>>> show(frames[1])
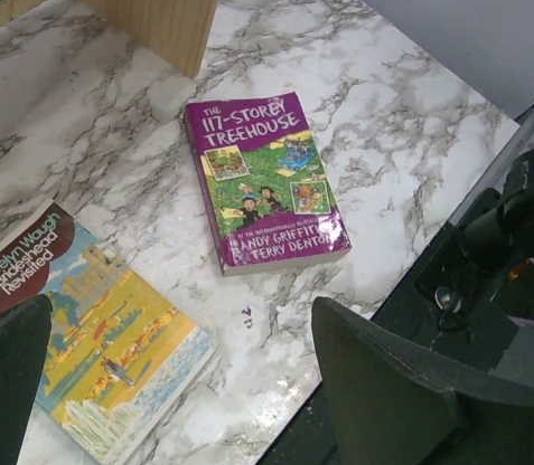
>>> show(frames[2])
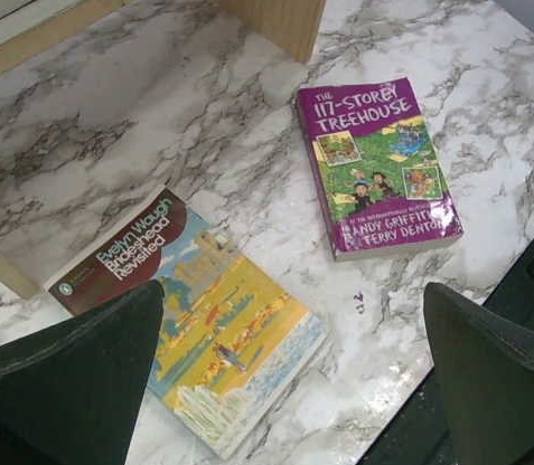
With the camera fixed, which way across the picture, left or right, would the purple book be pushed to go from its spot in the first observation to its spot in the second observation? right
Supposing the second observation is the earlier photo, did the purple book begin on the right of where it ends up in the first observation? yes
